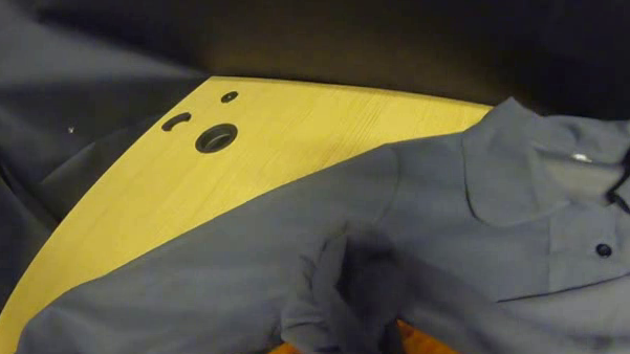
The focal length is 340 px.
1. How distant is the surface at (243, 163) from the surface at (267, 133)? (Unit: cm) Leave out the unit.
5.2
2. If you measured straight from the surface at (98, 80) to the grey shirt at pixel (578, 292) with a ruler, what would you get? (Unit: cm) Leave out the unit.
80.2
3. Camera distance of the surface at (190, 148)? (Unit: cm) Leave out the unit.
39.1
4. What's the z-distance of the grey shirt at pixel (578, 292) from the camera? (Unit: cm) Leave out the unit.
15.9
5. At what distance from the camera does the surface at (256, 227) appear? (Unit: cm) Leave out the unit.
25.1
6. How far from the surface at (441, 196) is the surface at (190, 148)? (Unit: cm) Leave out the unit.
29.5
